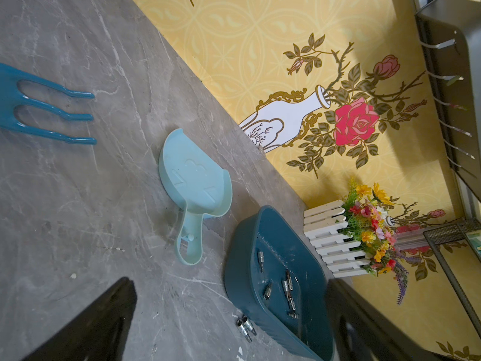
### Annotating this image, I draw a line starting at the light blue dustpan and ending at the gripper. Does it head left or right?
Right

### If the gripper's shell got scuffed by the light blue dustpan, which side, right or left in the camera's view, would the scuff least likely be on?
Right

